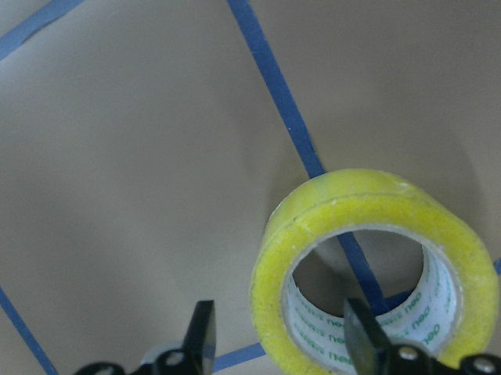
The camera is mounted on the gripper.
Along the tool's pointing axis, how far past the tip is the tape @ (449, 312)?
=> About 0.8 cm
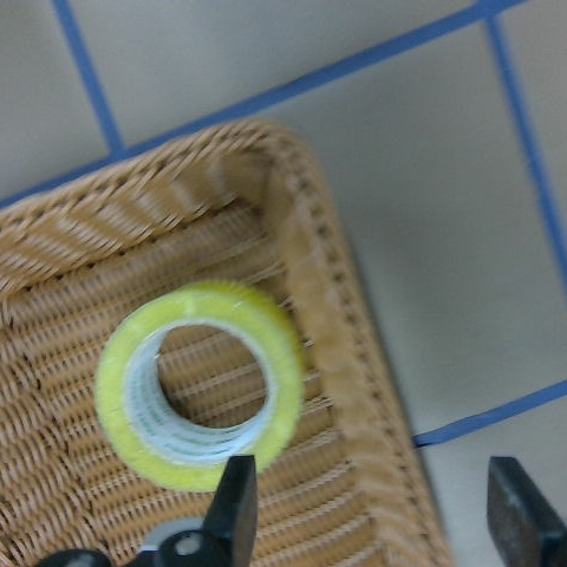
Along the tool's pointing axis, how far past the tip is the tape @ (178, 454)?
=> About 15.9 cm
